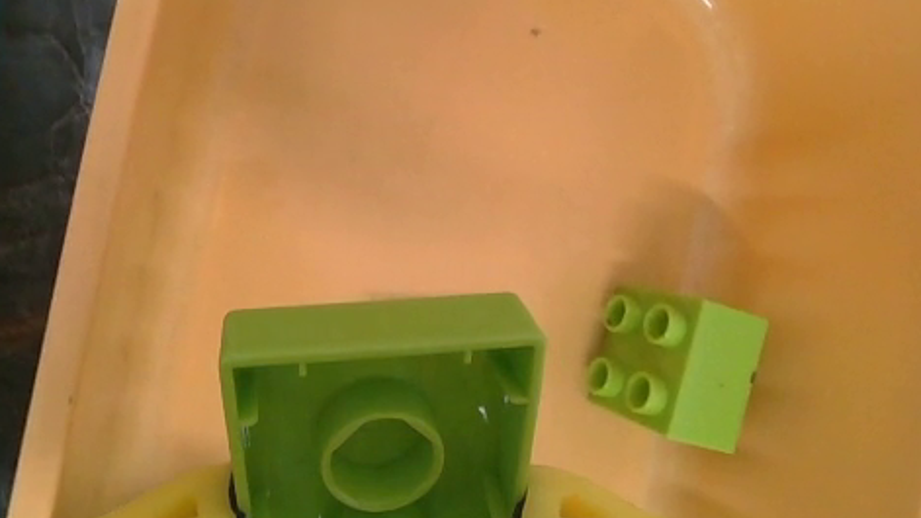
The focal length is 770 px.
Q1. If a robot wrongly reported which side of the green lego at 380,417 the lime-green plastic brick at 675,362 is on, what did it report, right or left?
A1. left

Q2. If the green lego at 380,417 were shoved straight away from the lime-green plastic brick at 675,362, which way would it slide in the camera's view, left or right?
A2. left

